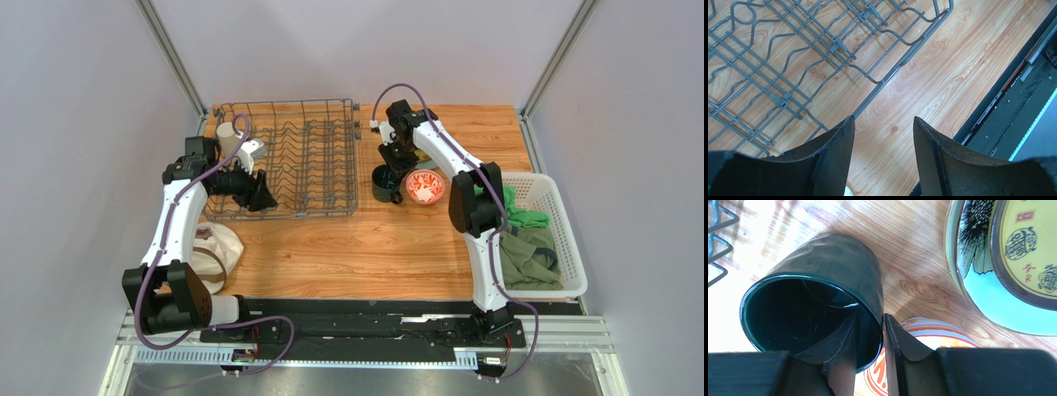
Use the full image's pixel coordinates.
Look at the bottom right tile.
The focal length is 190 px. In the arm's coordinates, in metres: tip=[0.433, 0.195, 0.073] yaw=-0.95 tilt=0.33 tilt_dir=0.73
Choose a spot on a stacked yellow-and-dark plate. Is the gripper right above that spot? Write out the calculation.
Stacked yellow-and-dark plate: pixel (1028, 241)
Where the gripper would land: (870, 316)
Offset right in the image ≈ 0.111 m
Offset up in the image ≈ 0.052 m
Image right, in the arm's axes = (cos(yaw), sin(yaw)) = (cos(-0.95), sin(-0.95)) = (0.582, -0.813)
Image up, in the arm's axes = (-sin(yaw), cos(yaw)) = (0.813, 0.582)
Move = offset right × image right + offset up × image up = 0.111 × (0.582, -0.813) + 0.052 × (0.813, 0.582) = (0.107, -0.060) m
New position = tip + move = (0.433, 0.195) + (0.107, -0.060) = (0.540, 0.135) m
Length of the move = √(0.107² + (-0.060)²) = 0.123 m
Lined up (within 0.02 m)? 0.123 ≥ 0.02, so no
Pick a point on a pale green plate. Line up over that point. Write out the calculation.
Pale green plate: pixel (996, 309)
Where the gripper would land: (870, 316)
Offset right in the image ≈ 0.106 m
Offset up in the image ≈ -0.003 m
Image right, in the arm's axes = (cos(yaw), sin(yaw)) = (cos(-0.95), sin(-0.95)) = (0.582, -0.813)
Image up, in the arm's axes = (-sin(yaw), cos(yaw)) = (0.813, 0.582)
Move = offset right × image right + offset up × image up = 0.106 × (0.582, -0.813) + (-0.003) × (0.813, 0.582) = (0.059, -0.088) m
New position = tip + move = (0.433, 0.195) + (0.059, -0.088) = (0.492, 0.107) m
Length of the move = √(0.059² + (-0.088)²) = 0.106 m
Lined up to begin with (within 0.02 m)? 0.106 ≥ 0.02, so no
